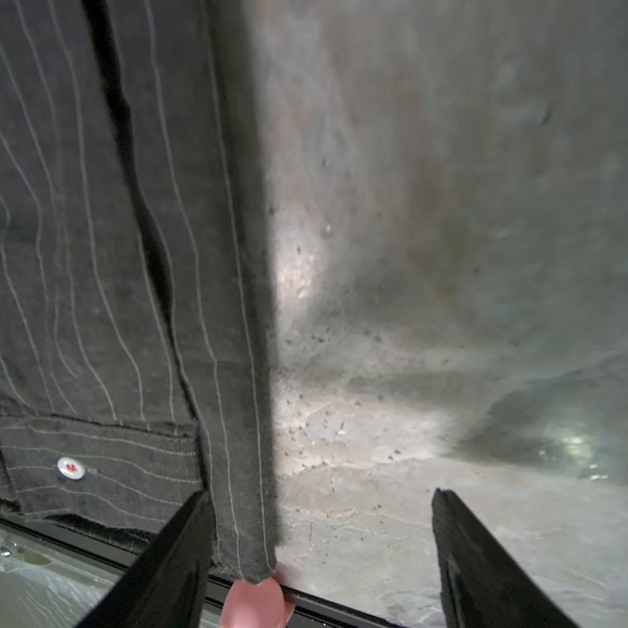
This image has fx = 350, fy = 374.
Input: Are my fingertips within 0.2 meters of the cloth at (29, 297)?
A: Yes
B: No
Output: A
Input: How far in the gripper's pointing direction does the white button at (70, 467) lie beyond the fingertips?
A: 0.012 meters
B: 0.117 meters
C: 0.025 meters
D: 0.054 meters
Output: D
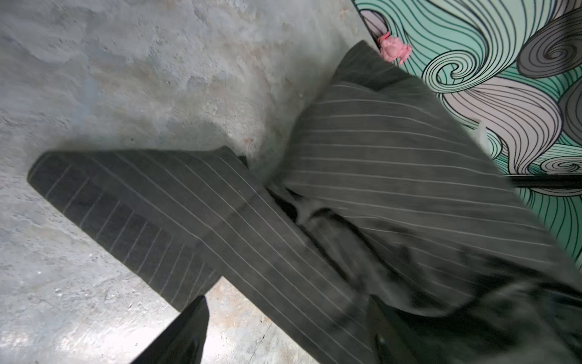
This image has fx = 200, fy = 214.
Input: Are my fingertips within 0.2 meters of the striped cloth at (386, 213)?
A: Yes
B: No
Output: A
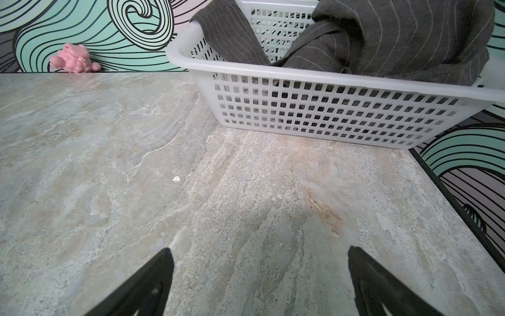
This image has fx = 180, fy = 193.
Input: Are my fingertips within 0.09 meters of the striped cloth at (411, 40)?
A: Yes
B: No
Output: B
